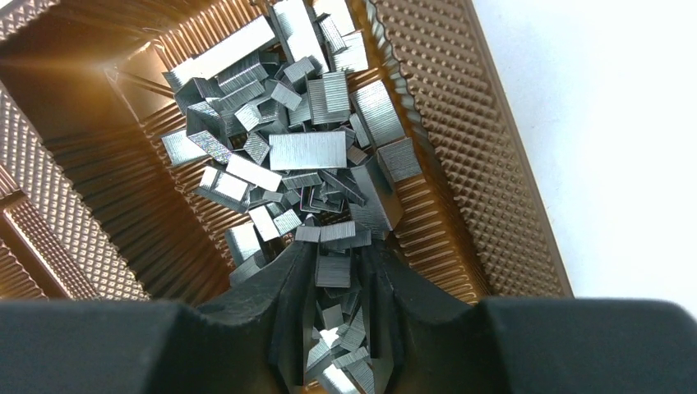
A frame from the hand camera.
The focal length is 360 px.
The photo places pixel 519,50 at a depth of twelve centimetres.
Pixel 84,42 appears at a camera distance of eleven centimetres.
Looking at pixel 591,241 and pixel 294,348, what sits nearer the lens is pixel 294,348.
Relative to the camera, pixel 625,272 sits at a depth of fifteen centimetres.
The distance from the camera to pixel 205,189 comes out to fourteen centimetres.
